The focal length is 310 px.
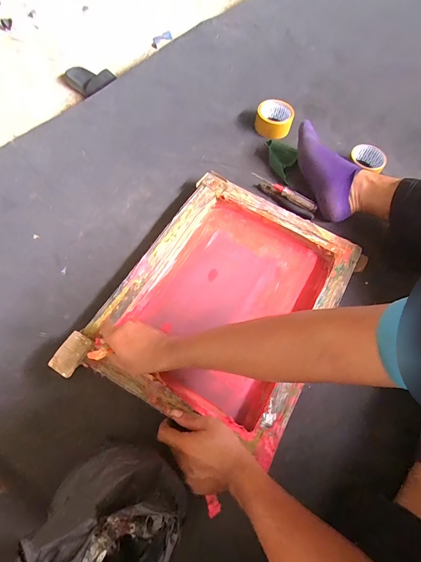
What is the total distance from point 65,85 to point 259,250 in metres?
0.91

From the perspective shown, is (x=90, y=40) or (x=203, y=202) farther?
(x=90, y=40)

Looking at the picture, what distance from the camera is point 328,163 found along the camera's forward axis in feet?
2.08

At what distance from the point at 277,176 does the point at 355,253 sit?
0.789ft

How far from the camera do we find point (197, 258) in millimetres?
627

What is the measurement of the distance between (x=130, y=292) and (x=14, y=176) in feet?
1.33

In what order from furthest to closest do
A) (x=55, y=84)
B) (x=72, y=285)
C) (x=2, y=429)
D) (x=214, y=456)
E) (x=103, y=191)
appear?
(x=55, y=84) > (x=103, y=191) > (x=72, y=285) > (x=2, y=429) > (x=214, y=456)

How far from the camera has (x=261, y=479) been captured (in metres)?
0.40

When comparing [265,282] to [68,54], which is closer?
[265,282]

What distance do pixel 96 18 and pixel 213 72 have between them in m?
0.75

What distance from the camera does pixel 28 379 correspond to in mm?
523

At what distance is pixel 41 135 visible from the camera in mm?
746

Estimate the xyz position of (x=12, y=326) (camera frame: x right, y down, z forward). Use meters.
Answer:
(-0.368, 0.084, 0.568)

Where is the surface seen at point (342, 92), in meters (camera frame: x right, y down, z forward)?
(0.398, -0.569, 0.919)

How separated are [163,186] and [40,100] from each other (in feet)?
2.23

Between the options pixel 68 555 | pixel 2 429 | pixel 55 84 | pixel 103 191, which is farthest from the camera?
pixel 55 84

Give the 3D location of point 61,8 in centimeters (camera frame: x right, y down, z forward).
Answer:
(-60.3, -110.3, 123.5)

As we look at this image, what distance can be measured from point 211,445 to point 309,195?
532 millimetres

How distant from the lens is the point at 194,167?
74.2 centimetres

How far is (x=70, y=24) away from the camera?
1.19 m

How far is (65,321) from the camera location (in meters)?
0.57

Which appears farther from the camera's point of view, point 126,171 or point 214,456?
point 126,171

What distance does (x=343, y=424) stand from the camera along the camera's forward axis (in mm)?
523
